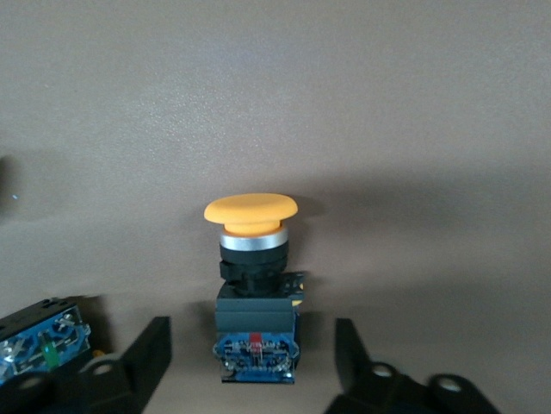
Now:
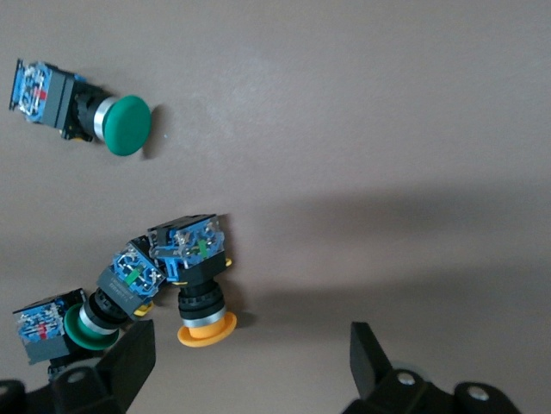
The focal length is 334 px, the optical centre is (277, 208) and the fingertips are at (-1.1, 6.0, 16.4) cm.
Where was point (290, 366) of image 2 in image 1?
out of view
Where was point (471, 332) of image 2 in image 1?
out of view
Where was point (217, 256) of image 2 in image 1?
[77, 359]
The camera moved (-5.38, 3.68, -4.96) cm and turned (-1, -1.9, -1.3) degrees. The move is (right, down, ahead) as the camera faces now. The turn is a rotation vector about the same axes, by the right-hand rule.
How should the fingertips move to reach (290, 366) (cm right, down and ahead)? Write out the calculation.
In image 1: out of view, so can't triangulate
Depth ~ 23.7 cm
Right of the camera = (x - centre x) * depth / focal length = (290 - 277) * 23.7 / 334 = 0.9 cm
Down from the camera = (y - centre y) * depth / focal length = (366 - 208) * 23.7 / 334 = 11.2 cm
From the fingertips = (right, down, depth) - fingertips = (0.9, 11.2, 23.7) - (-1.1, 6.0, 16.4) = (2.0, 5.2, 7.3) cm
Would the fingertips close on that exact spot? no
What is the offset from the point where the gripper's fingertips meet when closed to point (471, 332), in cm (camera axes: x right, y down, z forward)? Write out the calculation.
In image 1: out of view, so can't triangulate
Depth ~ 21.6 cm
Right of the camera ~ 12.7 cm
Down from the camera ~ 8.1 cm
From the fingertips = (right, down, depth) - fingertips = (12.7, 8.1, 21.6) - (-1.1, 6.0, 16.4) = (13.8, 2.1, 5.2) cm
Would the fingertips close on that exact spot? no
